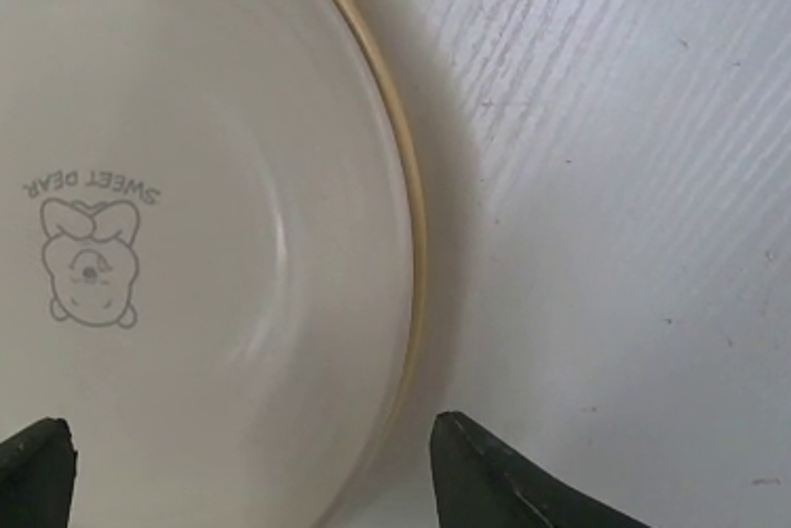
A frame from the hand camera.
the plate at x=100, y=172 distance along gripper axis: 8.8 cm
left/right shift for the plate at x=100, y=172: 4.1 cm left
